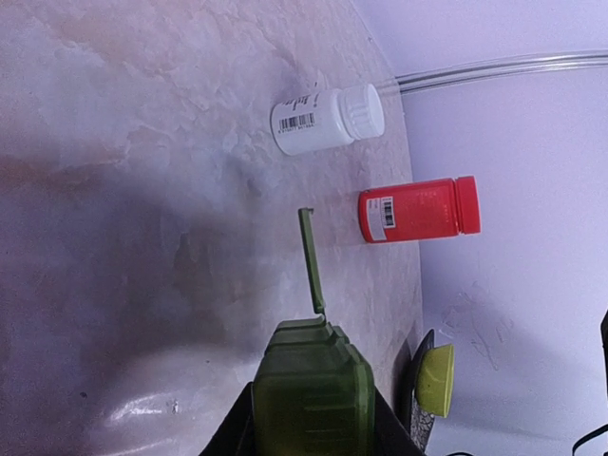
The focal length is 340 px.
Please determine how far apart the round red cap at 469,218 and the red-orange bottle at 431,209 are. Give it in centimeters. Number only. Answer: 3.4
How wide is the red-orange bottle at 431,209 from the gripper's point of view? Give it in centimeters. Number only. Answer: 5.0
I'd like the real length of the small white bottle at 334,118, please. Give it in centimeters. Number only. Answer: 6.2
quick check: the red-orange bottle at 431,209 or the small white bottle at 334,118 closer to cam? Answer: small white bottle
Let's figure out how wide the small white bottle at 334,118 is. Give it in centimeters. Number only. Answer: 3.1
In this picture, how far from the camera is the round red cap? Give it in centimeters. Number only. Answer: 25.7
